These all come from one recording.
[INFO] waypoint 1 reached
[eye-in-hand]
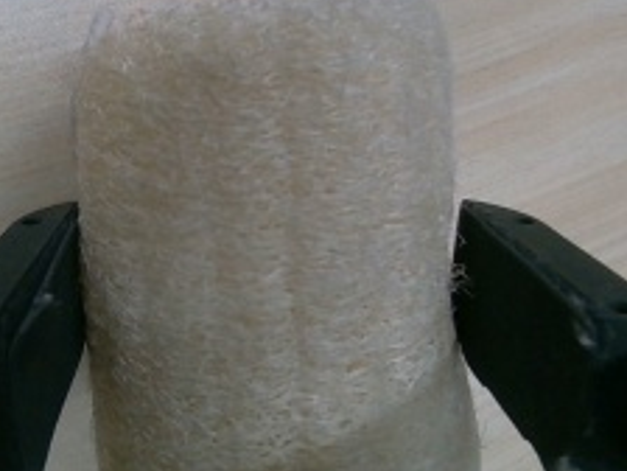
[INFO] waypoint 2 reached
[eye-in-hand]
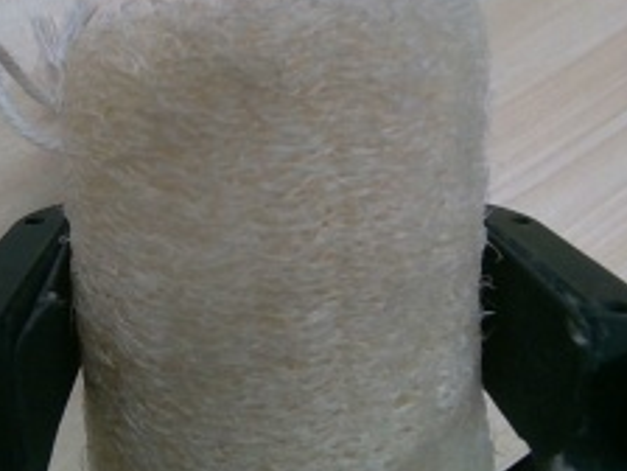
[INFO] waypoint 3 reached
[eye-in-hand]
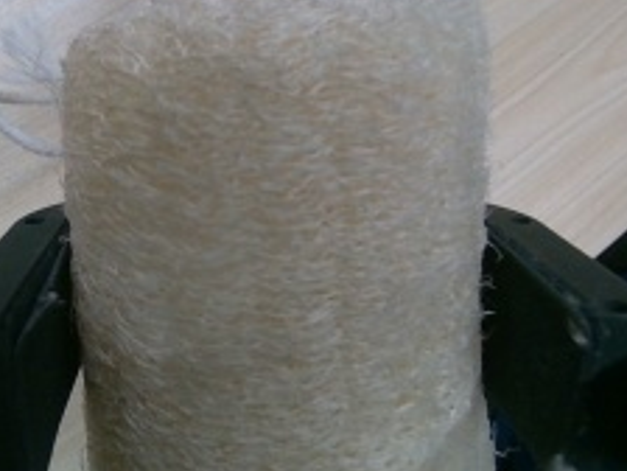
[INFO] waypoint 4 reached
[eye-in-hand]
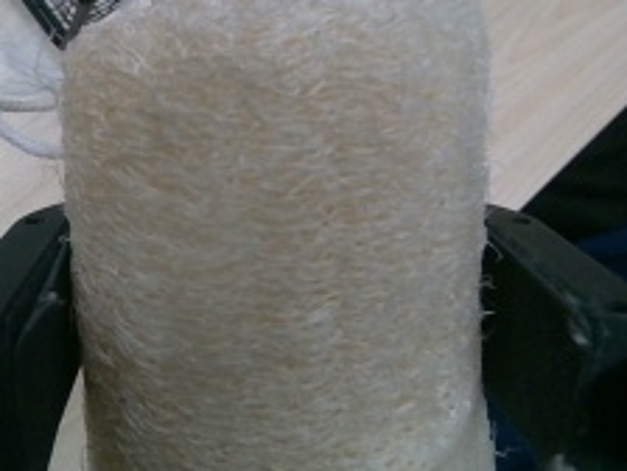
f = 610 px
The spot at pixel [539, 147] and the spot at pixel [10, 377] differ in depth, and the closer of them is the spot at pixel [10, 377].
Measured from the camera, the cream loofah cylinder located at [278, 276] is 6.7 centimeters away.
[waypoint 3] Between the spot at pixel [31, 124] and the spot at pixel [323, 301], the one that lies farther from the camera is the spot at pixel [31, 124].
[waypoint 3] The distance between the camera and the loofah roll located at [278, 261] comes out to 6.7 centimeters.
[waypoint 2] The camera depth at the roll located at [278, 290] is 6.7 centimeters.
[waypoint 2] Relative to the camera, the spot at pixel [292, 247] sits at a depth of 6.7 centimeters.
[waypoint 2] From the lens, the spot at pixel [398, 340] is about 7.2 centimeters away.
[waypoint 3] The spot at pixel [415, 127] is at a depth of 6.8 centimeters.
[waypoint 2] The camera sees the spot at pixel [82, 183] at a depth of 7.0 centimeters.
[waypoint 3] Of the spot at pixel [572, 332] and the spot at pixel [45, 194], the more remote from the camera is the spot at pixel [45, 194].
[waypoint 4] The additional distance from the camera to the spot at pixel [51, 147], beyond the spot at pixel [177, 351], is 17.2 centimeters.
